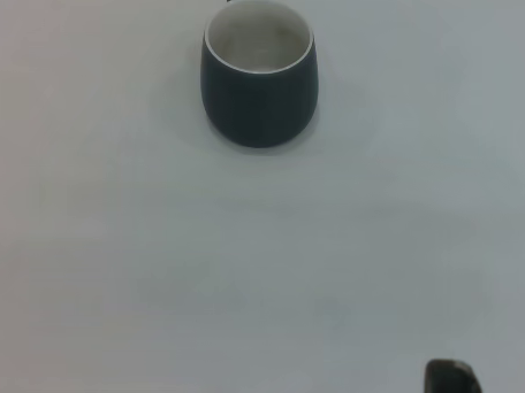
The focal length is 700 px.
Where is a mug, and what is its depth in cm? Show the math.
Pixel: (258, 59)
Opposite edges: (202, 68), (317, 68)
Apparent size = 317 - 202 = 115 px
Physical size: about 9.0 cm
Distance = focal length * physical size / apparent size = 700 * 9.0 / 115 = 54.8 cm
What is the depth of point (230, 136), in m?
0.573
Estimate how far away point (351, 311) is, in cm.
51.0
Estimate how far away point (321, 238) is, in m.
0.540
